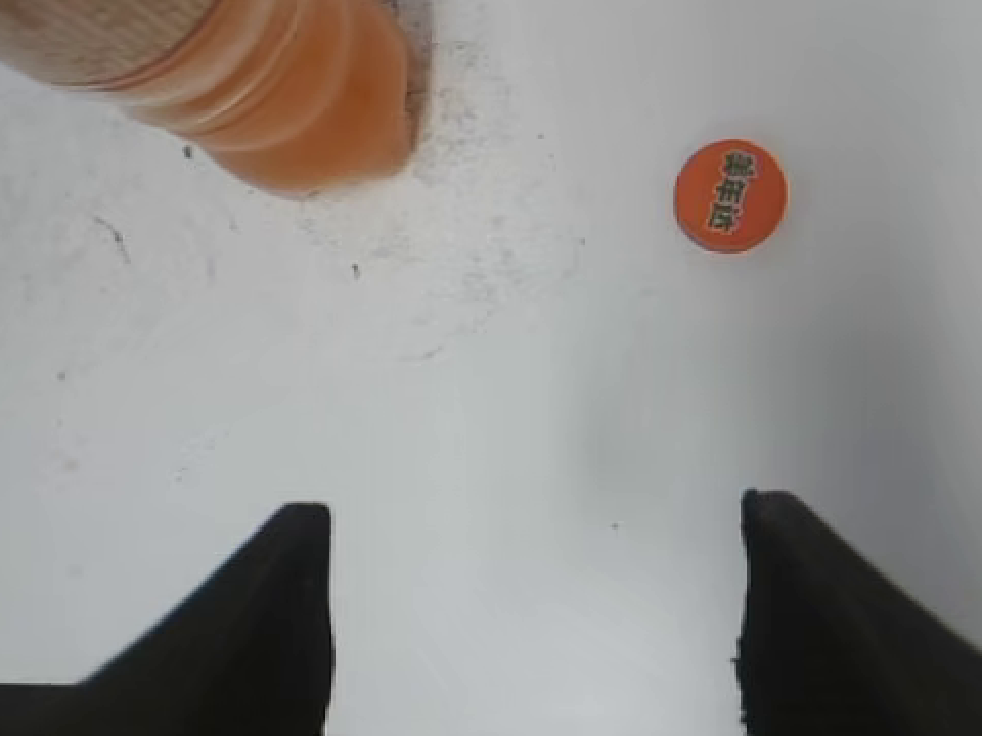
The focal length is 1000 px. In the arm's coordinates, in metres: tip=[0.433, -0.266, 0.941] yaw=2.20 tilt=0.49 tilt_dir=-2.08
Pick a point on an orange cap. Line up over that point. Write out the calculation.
Orange cap: at (731, 191)
Spot straight below the gripper: (650, 467)
Gap right in the image ≈ 0.023 m
Gap up in the image ≈ 0.072 m
Image right, in the arm's axes = (cos(yaw), sin(yaw)) = (cos(2.20), sin(2.20)) = (-0.589, 0.808)
Image up, in the arm's axes = (-sin(yaw), cos(yaw)) = (-0.808, -0.589)
Move = gap right × image right + gap up × image up = 0.023 × (-0.589, 0.808) + 0.072 × (-0.808, -0.589) = (-0.072, -0.024) m
New position = tip + move = (0.433, -0.266) + (-0.072, -0.024) = (0.361, -0.290) m
Distance to move = √((-0.072)² + (-0.024)²) = 0.076 m
Lined up to begin with (within 0.02 m)? 0.076 ≥ 0.02, so no
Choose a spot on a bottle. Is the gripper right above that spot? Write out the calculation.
Bottle: at (211, 25)
Spot straight below the gripper: (650, 467)
Gap right in the image ≈ -0.070 m
Gap up in the image ≈ 0.089 m
Image right, in the arm's axes = (cos(yaw), sin(yaw)) = (cos(2.20), sin(2.20)) = (-0.589, 0.808)
Image up, in the arm's axes = (-sin(yaw), cos(yaw)) = (-0.808, -0.589)
Move = gap right × image right + gap up × image up = -0.070 × (-0.589, 0.808) + 0.089 × (-0.808, -0.589) = (-0.031, -0.109) m
New position = tip + move = (0.433, -0.266) + (-0.031, -0.109) = (0.402, -0.375) m
Distance to move = √((-0.031)² + (-0.109)²) = 0.113 m
Lined up (within 0.02 m)? 0.113 ≥ 0.02, so no
